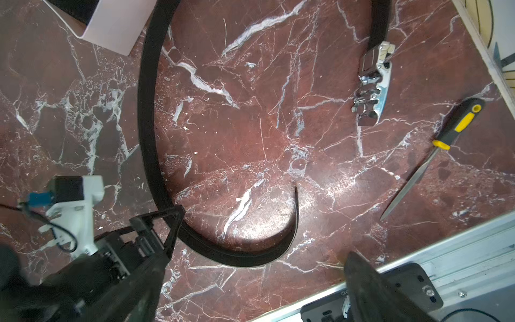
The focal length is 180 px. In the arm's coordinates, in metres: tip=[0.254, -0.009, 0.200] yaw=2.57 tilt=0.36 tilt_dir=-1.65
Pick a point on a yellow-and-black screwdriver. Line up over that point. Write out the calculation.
Yellow-and-black screwdriver: pixel (434, 150)
Where the gripper would land: (275, 174)
Error right in the picture ≈ 0.208 m
Error up in the picture ≈ 0.041 m
Picture right, in the arm's axes = (cos(yaw), sin(yaw)) = (cos(2.57), sin(2.57)) = (-0.841, 0.541)
Picture up, in the arm's axes = (-sin(yaw), cos(yaw)) = (-0.541, -0.841)
Move = error right × picture right + error up × picture up = 0.208 × (-0.841, 0.541) + 0.041 × (-0.541, -0.841) = (-0.197, 0.078) m
Target = tip + move = (0.254, -0.009) + (-0.197, 0.078) = (0.057, 0.069) m
Length of the move = √((-0.197)² + 0.078²) = 0.212 m
Lined up to begin with (within 0.02 m)? 0.212 ≥ 0.02, so no
